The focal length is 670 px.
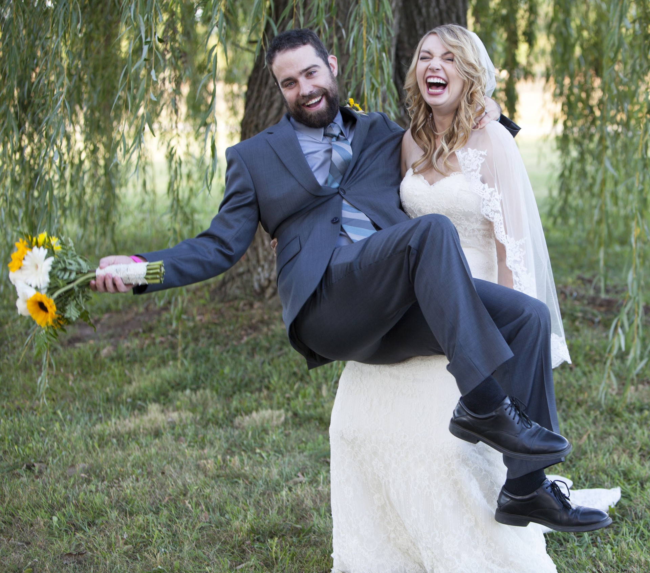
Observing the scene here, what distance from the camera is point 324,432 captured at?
11.8 ft

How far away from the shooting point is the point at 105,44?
14.6 feet

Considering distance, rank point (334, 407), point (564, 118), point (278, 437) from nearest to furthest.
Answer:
point (334, 407) → point (278, 437) → point (564, 118)

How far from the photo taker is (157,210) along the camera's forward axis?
7730mm

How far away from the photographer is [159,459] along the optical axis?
3283 mm

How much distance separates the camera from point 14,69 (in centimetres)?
315

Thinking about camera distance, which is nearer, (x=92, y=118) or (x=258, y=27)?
(x=258, y=27)

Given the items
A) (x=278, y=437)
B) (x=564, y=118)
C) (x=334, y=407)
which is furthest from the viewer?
(x=564, y=118)

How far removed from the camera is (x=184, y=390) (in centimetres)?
409

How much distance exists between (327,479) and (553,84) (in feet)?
13.7

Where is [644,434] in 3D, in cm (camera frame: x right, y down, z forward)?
(161, 74, 336)

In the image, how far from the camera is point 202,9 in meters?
3.11

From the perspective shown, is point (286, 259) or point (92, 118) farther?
point (92, 118)

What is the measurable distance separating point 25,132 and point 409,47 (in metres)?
2.57

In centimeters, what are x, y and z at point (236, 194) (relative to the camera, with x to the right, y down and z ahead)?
(-31, -32, 236)

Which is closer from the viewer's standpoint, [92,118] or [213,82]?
[213,82]

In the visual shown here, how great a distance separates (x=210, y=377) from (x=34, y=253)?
2.36 metres

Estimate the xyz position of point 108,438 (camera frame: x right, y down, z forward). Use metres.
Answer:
(-1.14, 0.80, 3.51)

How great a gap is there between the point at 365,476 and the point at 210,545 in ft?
2.35

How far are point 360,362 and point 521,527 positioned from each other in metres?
0.80

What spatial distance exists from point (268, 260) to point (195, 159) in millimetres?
1141

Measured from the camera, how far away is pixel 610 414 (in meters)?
3.61

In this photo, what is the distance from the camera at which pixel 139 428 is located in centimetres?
361
